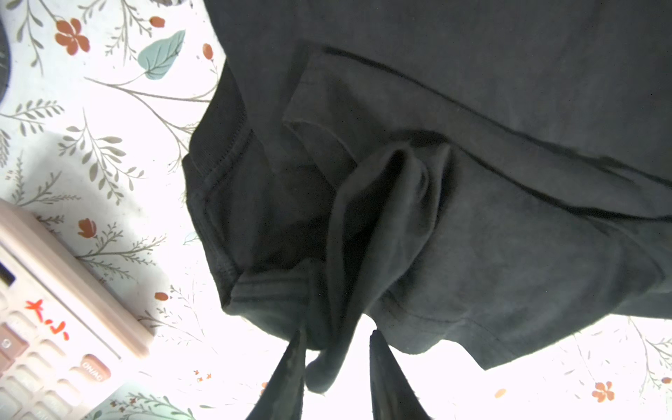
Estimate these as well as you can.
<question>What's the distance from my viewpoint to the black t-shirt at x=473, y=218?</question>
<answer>Looks like 10.9 cm.</answer>
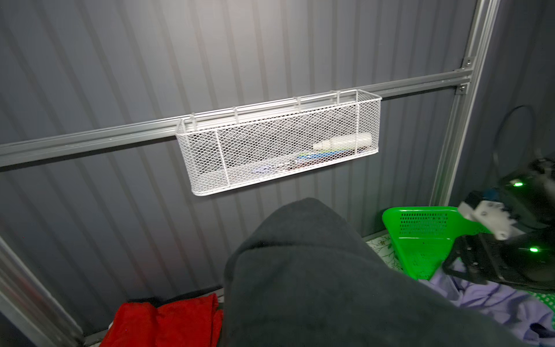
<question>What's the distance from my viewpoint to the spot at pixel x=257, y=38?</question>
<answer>Looks like 39.3 cm.</answer>
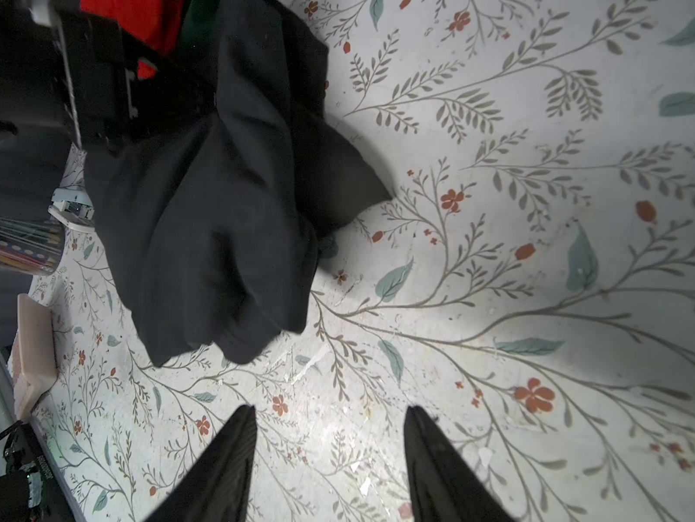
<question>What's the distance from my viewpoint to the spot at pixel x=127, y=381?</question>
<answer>Looks like 31.1 cm.</answer>
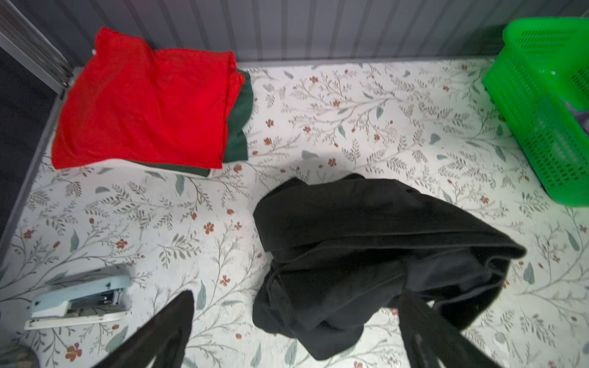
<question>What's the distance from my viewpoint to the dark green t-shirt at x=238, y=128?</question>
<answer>Looks like 37.3 cm.</answer>
